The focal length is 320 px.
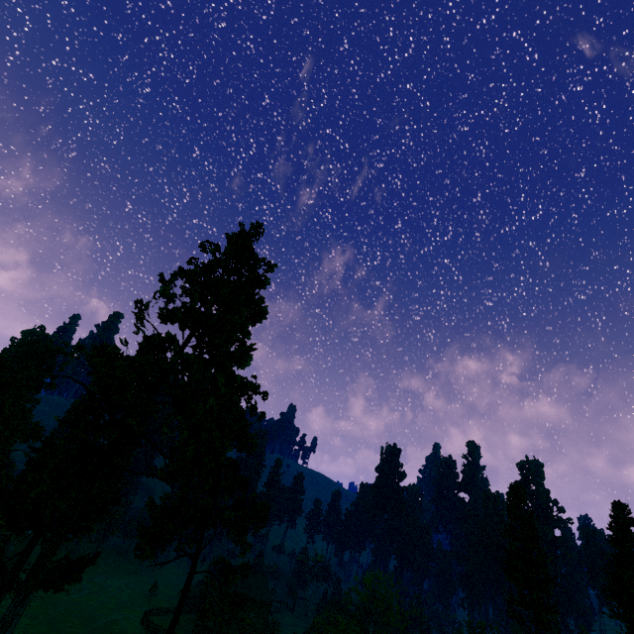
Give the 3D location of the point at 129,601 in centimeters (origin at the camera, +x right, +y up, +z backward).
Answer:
(-3734, -5666, -6306)

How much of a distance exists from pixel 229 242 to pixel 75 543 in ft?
305

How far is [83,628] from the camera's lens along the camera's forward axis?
157 feet

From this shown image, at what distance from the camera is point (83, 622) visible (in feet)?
164

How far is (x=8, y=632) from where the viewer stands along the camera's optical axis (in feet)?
55.7

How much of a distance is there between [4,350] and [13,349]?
67.9 feet

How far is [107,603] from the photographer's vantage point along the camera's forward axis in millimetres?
59625

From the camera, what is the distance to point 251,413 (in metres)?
32.4

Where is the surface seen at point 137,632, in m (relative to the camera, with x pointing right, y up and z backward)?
(-27.65, -48.52, -48.75)

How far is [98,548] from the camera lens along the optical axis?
75.9m

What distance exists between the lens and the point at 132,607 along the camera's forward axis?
60812 mm

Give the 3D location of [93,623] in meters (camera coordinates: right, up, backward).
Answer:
(-35.28, -48.42, -50.06)

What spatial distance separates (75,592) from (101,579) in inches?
431

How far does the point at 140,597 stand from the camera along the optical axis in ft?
218

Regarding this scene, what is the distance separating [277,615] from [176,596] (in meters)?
25.9

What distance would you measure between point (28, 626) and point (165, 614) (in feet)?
83.9

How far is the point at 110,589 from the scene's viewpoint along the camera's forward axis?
65.8 m
